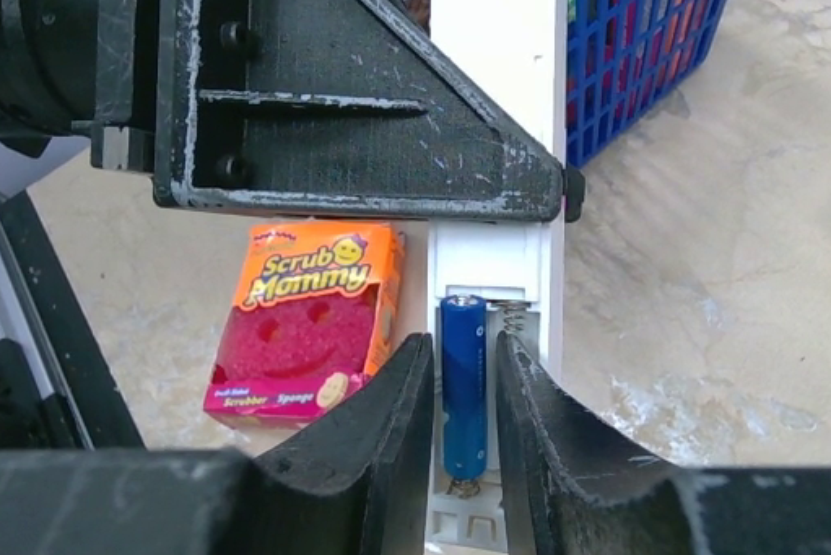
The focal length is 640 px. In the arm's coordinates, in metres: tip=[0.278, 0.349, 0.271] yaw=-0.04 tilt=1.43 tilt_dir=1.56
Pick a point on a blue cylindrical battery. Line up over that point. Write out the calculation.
Blue cylindrical battery: pixel (462, 310)
Where the gripper would land: (463, 347)
Error right in the image ≈ 0.002 m
Error up in the image ≈ 0.002 m
Image right, in the arm's axes = (cos(yaw), sin(yaw)) = (cos(-0.04), sin(-0.04)) = (0.999, -0.040)
Image up, in the arm's axes = (-sin(yaw), cos(yaw)) = (0.040, 0.999)
Move = error right · image right + error up · image up = 0.002 · (0.999, -0.040) + 0.002 · (0.040, 0.999) = (0.002, 0.002) m
Goal = tip + move = (0.278, 0.349) + (0.002, 0.002) = (0.280, 0.351) m
Distance to move = √(0.002² + 0.002²) = 0.003 m
Lined up already (within 0.02 m)? 0.003 < 0.02, so yes
